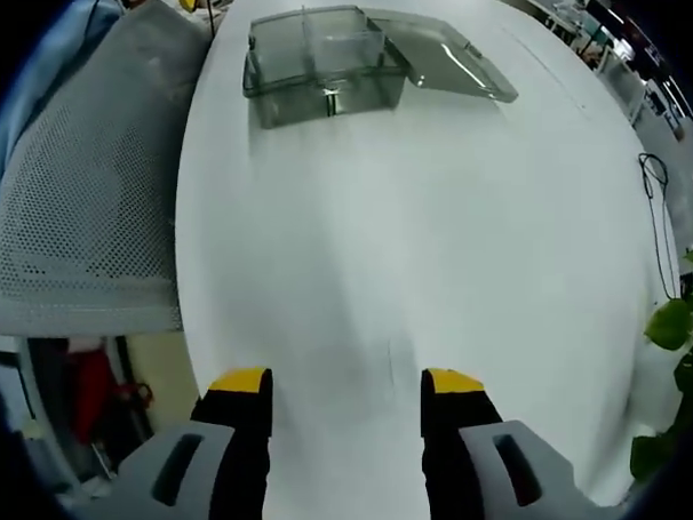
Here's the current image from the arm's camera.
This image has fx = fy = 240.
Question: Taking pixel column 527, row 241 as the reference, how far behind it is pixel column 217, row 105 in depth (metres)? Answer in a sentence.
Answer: The front-to-back separation from pixel column 527, row 241 back to pixel column 217, row 105 is 0.028 m.

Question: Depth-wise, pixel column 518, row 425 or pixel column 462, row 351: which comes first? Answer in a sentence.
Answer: Of pixel column 518, row 425 and pixel column 462, row 351, the camera is closer to pixel column 518, row 425.

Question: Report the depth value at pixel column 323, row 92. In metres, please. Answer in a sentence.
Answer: Measured from the camera, pixel column 323, row 92 is 0.133 m away.

